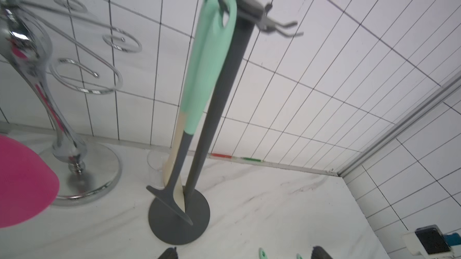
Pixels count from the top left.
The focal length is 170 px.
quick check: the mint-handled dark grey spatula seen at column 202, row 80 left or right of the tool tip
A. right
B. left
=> B
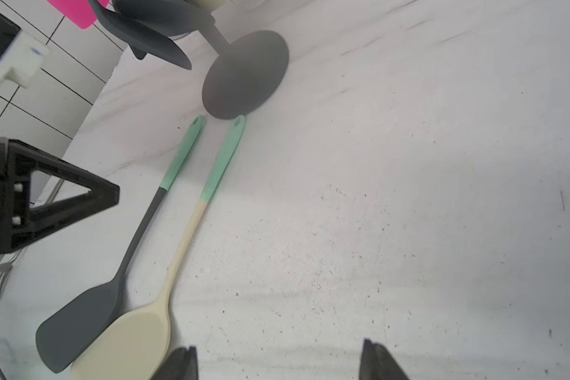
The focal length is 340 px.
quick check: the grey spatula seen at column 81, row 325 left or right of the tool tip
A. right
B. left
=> B
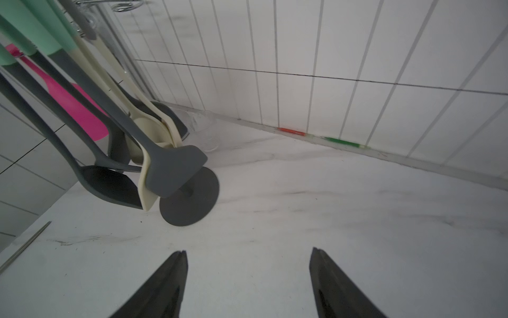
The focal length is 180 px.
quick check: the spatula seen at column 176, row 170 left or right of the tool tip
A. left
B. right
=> A
